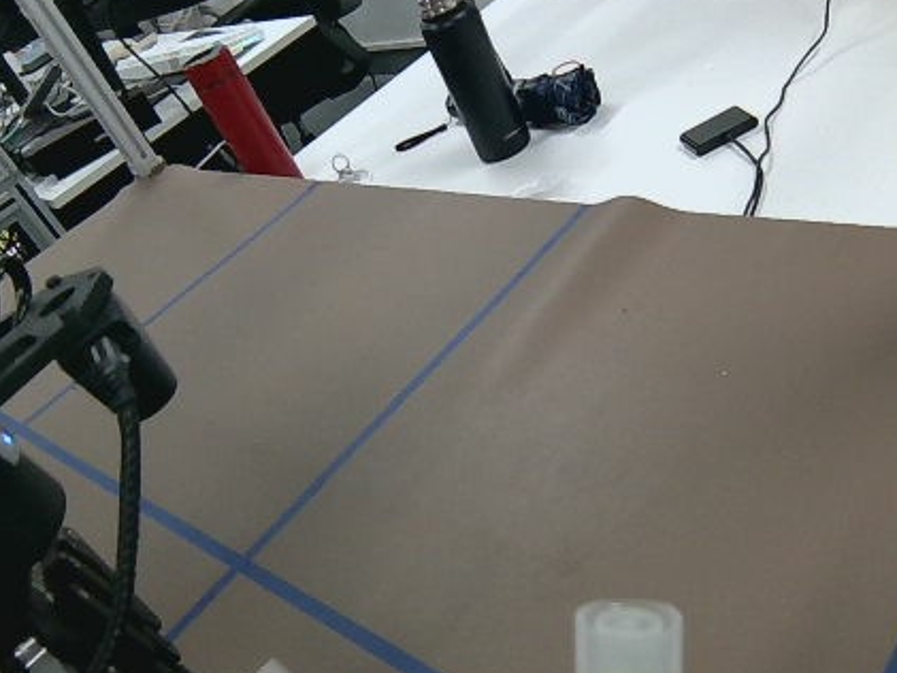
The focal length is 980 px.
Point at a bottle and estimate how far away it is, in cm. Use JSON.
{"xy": [450, 18], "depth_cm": 111.5}
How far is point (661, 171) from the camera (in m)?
1.04
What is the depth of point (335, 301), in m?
0.87
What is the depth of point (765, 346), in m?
0.61
